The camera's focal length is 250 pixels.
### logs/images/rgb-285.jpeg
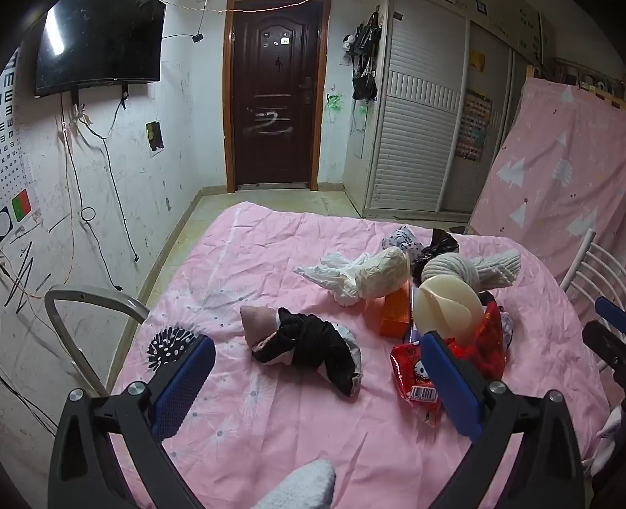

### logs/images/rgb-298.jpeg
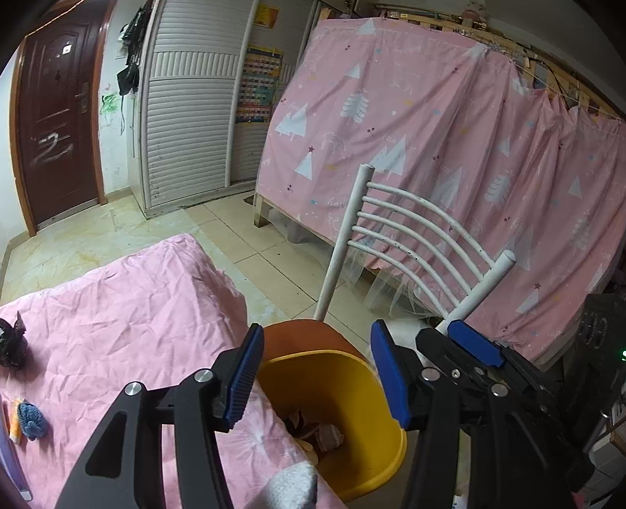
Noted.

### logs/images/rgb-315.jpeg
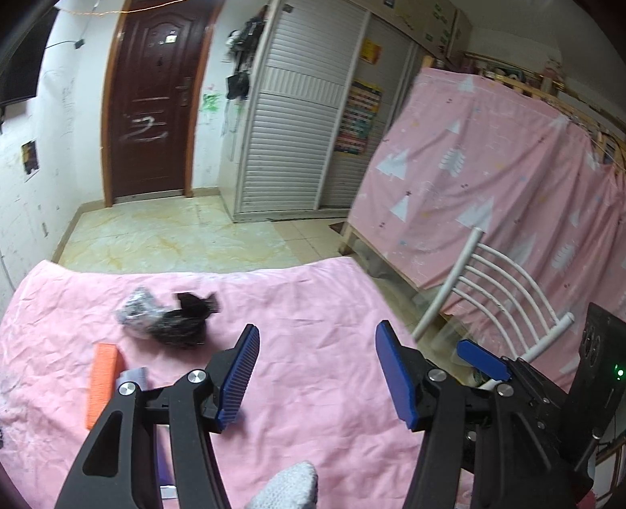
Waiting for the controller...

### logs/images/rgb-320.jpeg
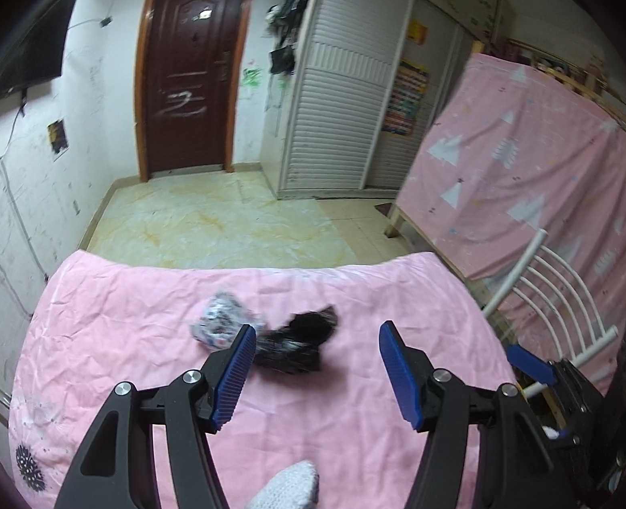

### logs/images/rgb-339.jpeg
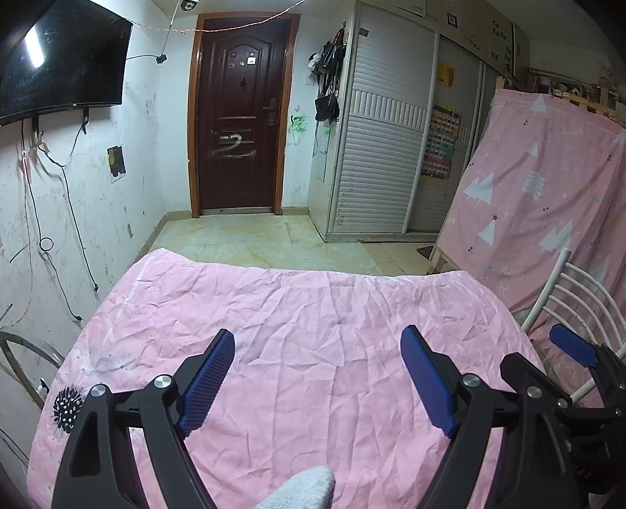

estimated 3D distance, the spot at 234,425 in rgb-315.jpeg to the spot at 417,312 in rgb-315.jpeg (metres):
1.352
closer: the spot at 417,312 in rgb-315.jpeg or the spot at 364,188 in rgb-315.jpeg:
spot at 417,312 in rgb-315.jpeg
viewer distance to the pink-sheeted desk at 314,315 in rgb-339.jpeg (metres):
0.275
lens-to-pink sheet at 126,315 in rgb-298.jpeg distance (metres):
0.196
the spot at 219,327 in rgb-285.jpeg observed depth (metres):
0.198
